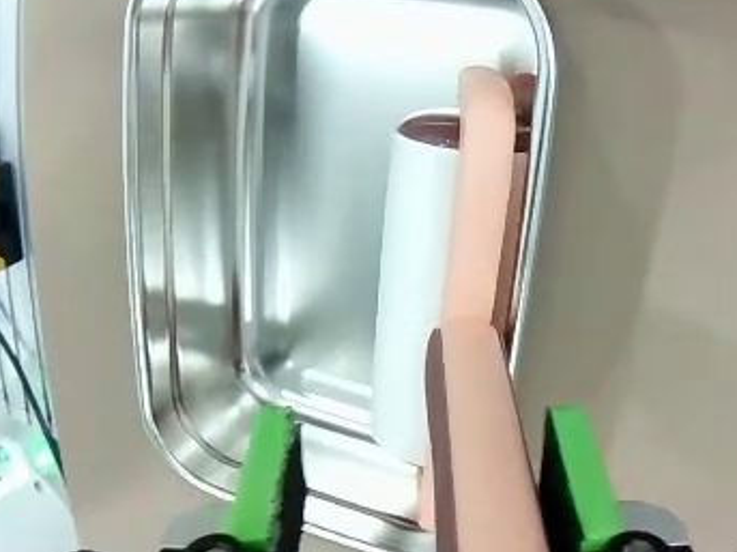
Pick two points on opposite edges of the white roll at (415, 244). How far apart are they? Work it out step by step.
Physical size ≈ 10.3 cm
Opposite edges: (396, 456), (428, 112)
Apparent size = √((428 − 396)² + (456 − 112)²) = 345 px
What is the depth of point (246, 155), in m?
0.270
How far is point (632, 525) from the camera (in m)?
0.113
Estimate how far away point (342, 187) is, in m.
0.267
